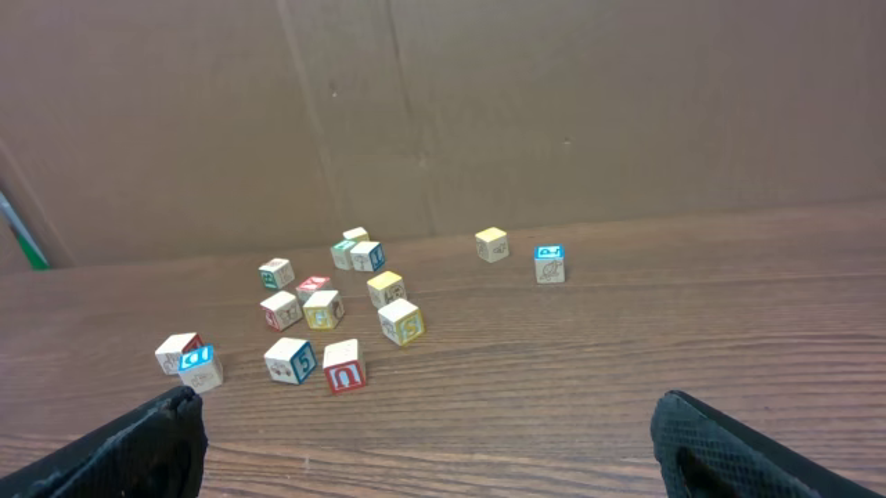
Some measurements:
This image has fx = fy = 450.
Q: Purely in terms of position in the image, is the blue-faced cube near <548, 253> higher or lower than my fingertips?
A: Higher.
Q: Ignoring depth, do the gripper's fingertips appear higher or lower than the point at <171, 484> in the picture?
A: Higher.
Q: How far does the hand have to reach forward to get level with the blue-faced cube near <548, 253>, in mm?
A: Approx. 361 millimeters.
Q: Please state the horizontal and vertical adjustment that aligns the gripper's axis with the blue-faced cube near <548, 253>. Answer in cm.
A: Right: 11.4 centimeters and down: 13.3 centimeters.
